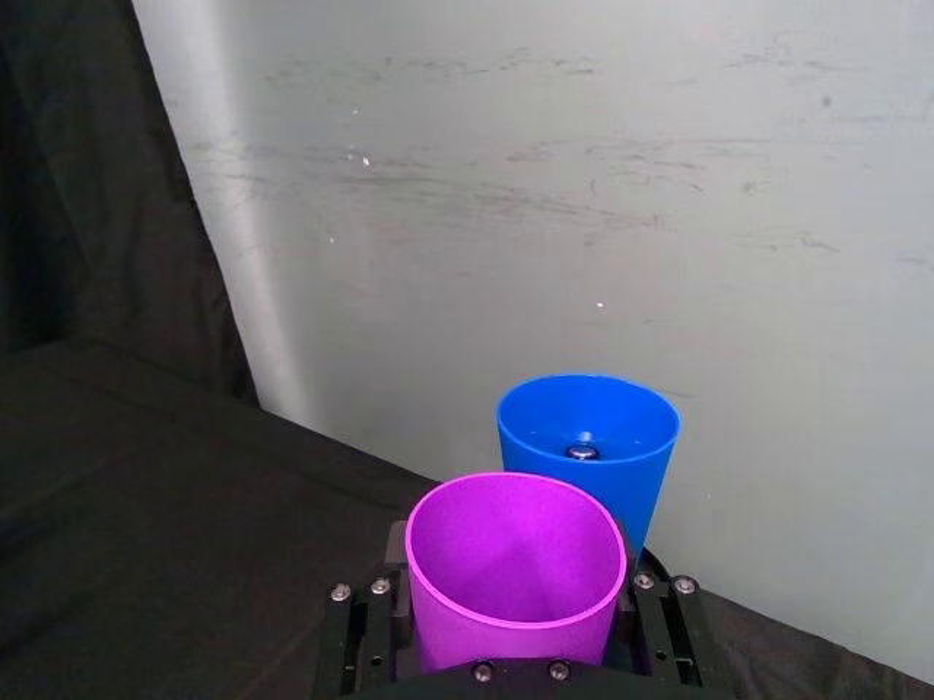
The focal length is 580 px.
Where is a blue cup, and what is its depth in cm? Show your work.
Pixel: (599, 433)
Opposite edges: (515, 388), (661, 483)
Size in pixels = √((661 − 515)² + (483 − 388)²) = 174 px
Physical size ≈ 6.3 cm
Depth = focal length × physical size ÷ size in pixels = 580 × 6.3 ÷ 174 = 21.0 cm
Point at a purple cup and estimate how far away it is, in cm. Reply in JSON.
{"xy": [517, 554], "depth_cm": 14.5}
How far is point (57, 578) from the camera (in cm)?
37.7
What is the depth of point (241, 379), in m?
0.938
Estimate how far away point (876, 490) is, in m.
0.557
